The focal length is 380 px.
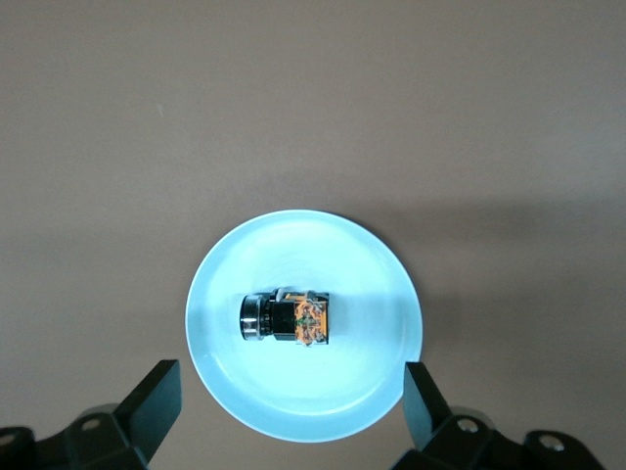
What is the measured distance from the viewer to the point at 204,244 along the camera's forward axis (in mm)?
316

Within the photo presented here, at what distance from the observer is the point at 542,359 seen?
0.291 m

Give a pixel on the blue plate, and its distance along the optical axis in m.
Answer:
(391, 295), 0.293 m

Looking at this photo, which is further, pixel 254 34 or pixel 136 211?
pixel 136 211

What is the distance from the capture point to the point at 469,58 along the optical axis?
0.904 ft

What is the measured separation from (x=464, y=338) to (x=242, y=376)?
0.604ft

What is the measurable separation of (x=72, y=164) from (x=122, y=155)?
4.8 centimetres

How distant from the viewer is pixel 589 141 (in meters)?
0.271

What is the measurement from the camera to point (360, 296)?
29.9 cm

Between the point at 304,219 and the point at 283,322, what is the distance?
79 mm

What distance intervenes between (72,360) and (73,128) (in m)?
0.207

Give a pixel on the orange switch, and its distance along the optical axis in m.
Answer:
[294,319], 0.282 m

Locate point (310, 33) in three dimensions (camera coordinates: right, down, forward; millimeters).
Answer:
(-4, -157, 288)

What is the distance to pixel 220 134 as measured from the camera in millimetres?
304

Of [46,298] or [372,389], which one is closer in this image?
[372,389]

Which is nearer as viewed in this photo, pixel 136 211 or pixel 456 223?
pixel 456 223

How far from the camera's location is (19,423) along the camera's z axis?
0.357 m

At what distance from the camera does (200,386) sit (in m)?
0.330

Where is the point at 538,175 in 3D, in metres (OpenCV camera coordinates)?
(0.164, -0.047, 0.278)
